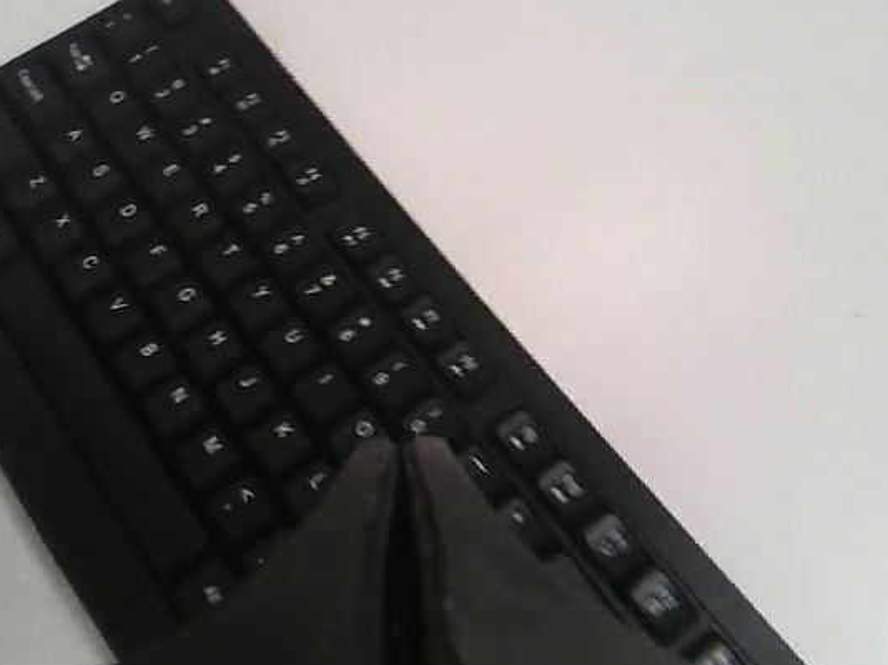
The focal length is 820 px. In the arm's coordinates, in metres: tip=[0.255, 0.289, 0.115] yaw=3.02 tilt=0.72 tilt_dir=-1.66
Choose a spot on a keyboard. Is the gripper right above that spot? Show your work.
Keyboard: pixel (180, 301)
Where the gripper would land: (395, 583)
Gap right in the picture ≈ -0.069 m
Gap up in the picture ≈ 0.084 m
Picture right, in the arm's axes = (cos(yaw), sin(yaw)) = (cos(3.02), sin(3.02)) = (-0.993, 0.121)
Picture up, in the arm's axes = (-sin(yaw), cos(yaw)) = (-0.121, -0.993)
Move = gap right × picture right + gap up × picture up = -0.069 × (-0.993, 0.121) + 0.084 × (-0.121, -0.993) = (0.058, -0.092) m
Goal = tip + move = (0.255, 0.289) + (0.058, -0.092) = (0.313, 0.197) m
Length of the move = √(0.058² + (-0.092)²) = 0.109 m
Lined up (within 0.02 m)? 0.109 ≥ 0.02, so no
